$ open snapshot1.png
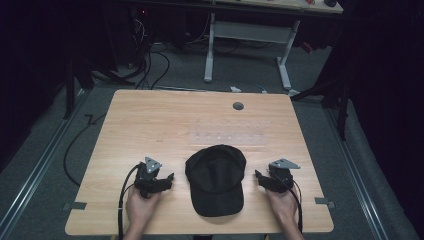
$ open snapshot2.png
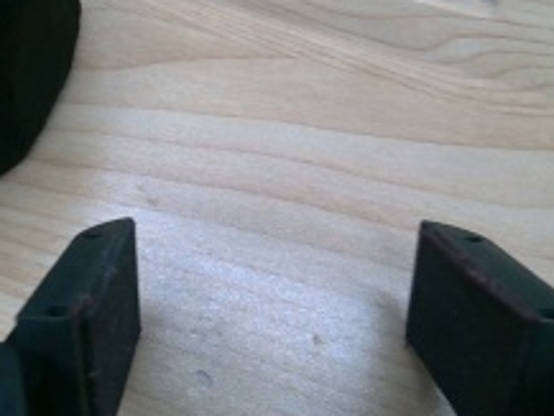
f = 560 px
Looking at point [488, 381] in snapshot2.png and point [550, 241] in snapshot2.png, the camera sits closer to point [488, 381] in snapshot2.png.
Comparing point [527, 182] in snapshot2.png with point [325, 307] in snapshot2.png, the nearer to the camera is point [325, 307] in snapshot2.png.
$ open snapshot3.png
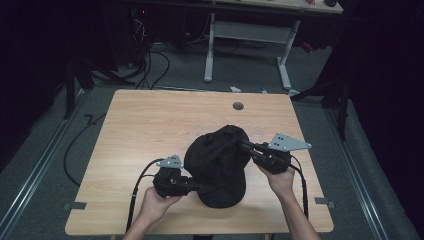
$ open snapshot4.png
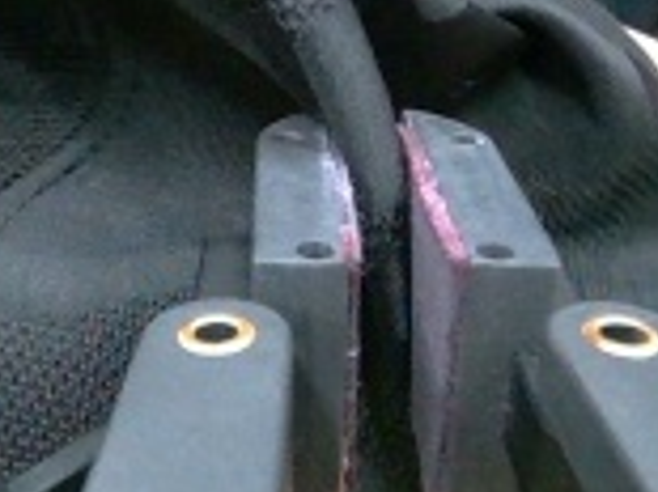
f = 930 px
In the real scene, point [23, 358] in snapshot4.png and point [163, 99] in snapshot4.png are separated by 4.5 centimeters, point to point.
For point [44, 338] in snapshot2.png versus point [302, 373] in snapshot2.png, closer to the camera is point [44, 338] in snapshot2.png.
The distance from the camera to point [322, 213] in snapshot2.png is 13.3 centimeters.
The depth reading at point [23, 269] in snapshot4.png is 11.0 centimeters.
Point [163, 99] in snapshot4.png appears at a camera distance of 12.9 centimeters.
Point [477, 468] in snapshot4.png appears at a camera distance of 8.6 centimeters.
